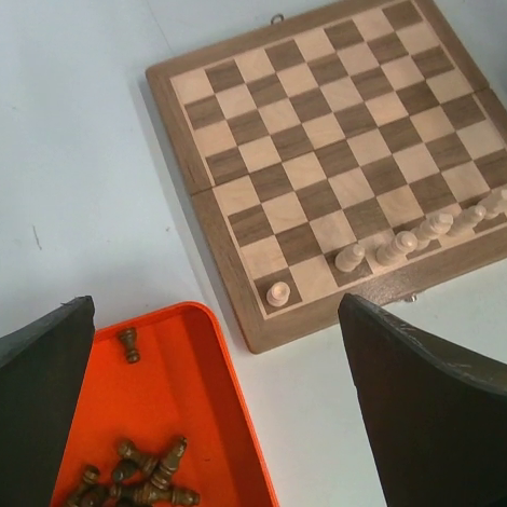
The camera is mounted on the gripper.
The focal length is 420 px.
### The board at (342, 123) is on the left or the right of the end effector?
right

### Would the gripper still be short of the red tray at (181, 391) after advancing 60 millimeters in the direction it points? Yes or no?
no

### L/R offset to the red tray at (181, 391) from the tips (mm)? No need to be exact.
31 left

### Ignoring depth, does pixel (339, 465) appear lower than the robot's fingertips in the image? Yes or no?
yes

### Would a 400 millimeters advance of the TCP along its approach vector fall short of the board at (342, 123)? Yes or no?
no

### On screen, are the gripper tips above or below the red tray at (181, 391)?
above

